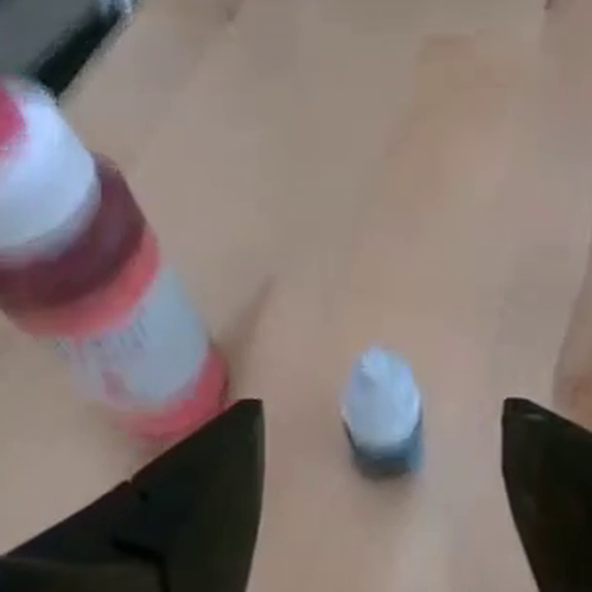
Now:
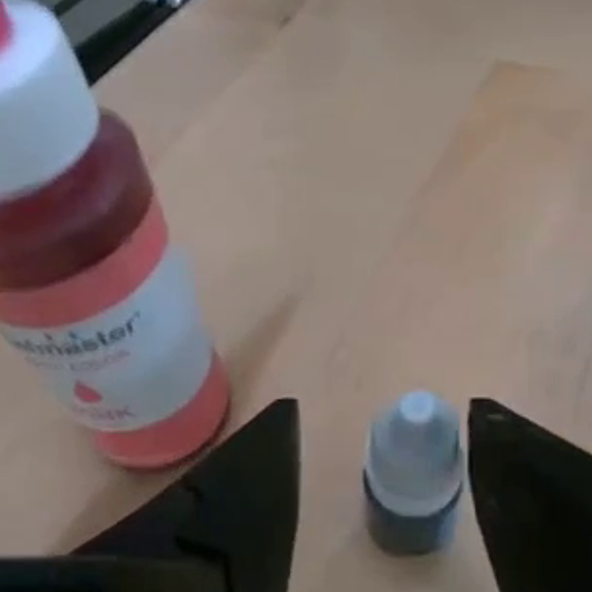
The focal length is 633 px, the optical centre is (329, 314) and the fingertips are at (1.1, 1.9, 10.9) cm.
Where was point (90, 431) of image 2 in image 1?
[115, 411]
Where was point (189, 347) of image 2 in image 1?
[188, 334]
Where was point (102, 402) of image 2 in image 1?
[123, 386]
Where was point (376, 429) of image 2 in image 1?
[349, 384]
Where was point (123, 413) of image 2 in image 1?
[140, 395]
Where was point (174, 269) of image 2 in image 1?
[169, 276]
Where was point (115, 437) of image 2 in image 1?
[135, 415]
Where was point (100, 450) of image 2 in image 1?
[124, 427]
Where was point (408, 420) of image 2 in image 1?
[372, 370]
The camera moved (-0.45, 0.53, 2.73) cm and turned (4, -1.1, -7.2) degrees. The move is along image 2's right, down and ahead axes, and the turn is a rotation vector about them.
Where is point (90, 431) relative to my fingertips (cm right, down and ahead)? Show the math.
Same point in image 1: (115, 411)
Lens distortion: small
With the camera's turn undone = (115, 411) rotated by (-4, 1.1, 7.2) degrees = (113, 429)
Disparity in x = 113 - 90 = 23 px
Pixels from centre = 113 - 329 = -216 px
Depth = (focal length * move right - pixels from centre * move ahead) / disparity = (633 * (-0.45) - (-216) * 2.73) / 23 = (-284.85 - (-589.68)) / 23 = 304.83 / 23 = 13.3 cm
Right of the camera = (x - centre x) * depth / focal length = (90 - 329) * 13.3 / 633 = -5.0 cm
Down from the camera = (y - centre y) * depth / focal length = (431 - 314) * 13.3 / 633 = 2.5 cm
Offset = (right, down, depth) - fingertips = (-5.0, 2.5, 13.3) - (1.1, 1.9, 10.9) = (-6.1, 0.6, 2.4) cm
Between the fingers? no
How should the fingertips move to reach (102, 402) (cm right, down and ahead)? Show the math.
Same point in image 1: (123, 386)
Lens distortion: small
With the camera's turn undone = (123, 386) rotated by (-4, 1.1, 7.2) degrees = (124, 405)
Disparity in x = 124 - 102 = 22 px
Pixels from centre = 124 - 329 = -205 px
Depth = (focal length * move right - pixels from centre * move ahead) / disparity = (633 * (-0.45) - (-205) * 2.73) / 22 = (-284.85 - (-559.65)) / 22 = 274.8 / 22 = 12.5 cm
Right of the camera = (x - centre x) * depth / focal length = (102 - 329) * 12.5 / 633 = -4.5 cm
Down from the camera = (y - centre y) * depth / focal length = (402 - 314) * 12.5 / 633 = 1.7 cm
Offset = (right, down, depth) - fingertips = (-4.5, 1.7, 12.5) - (1.1, 1.9, 10.9) = (-5.6, -0.2, 1.6) cm
Between the fingers? no
